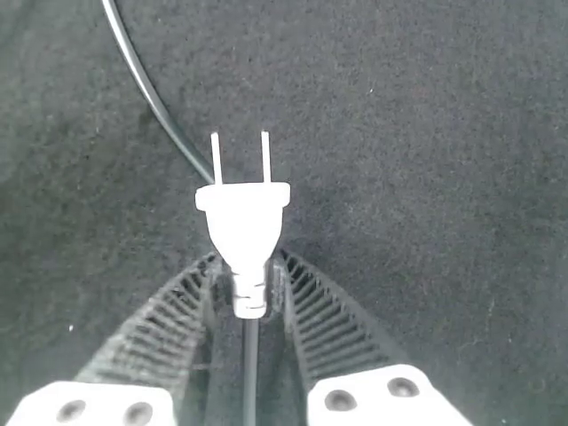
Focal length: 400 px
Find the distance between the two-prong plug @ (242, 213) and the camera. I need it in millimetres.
The two-prong plug @ (242, 213) lies at roughly 112 mm from the camera.

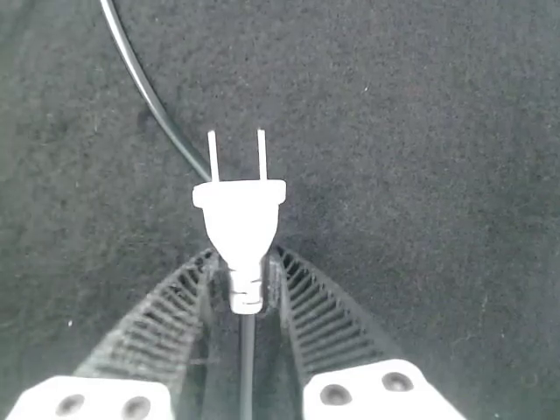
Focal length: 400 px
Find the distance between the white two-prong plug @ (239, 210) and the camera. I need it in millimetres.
The white two-prong plug @ (239, 210) lies at roughly 112 mm from the camera.

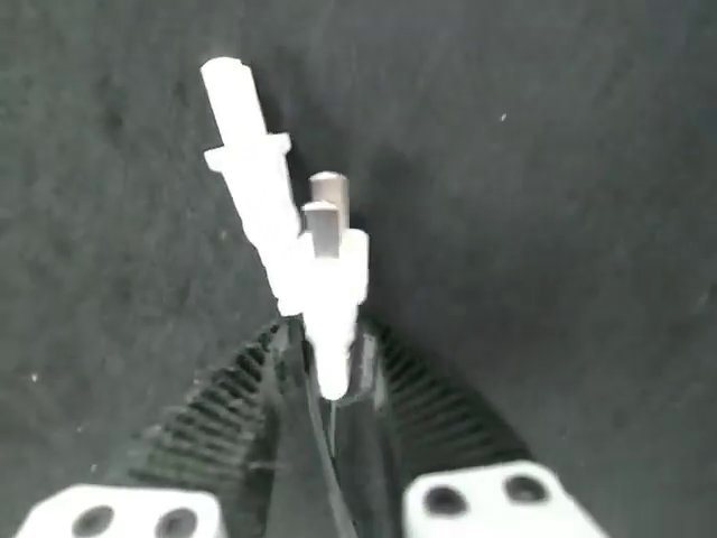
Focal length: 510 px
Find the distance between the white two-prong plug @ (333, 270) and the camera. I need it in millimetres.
The white two-prong plug @ (333, 270) lies at roughly 109 mm from the camera.

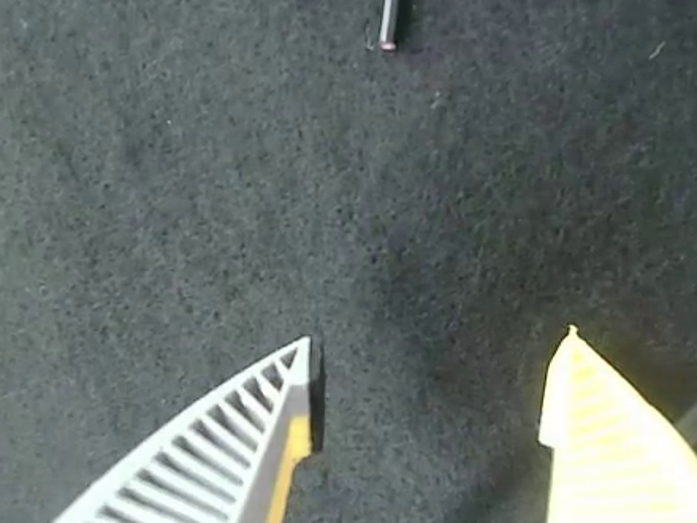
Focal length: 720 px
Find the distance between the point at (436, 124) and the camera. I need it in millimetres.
The point at (436, 124) lies at roughly 134 mm from the camera.

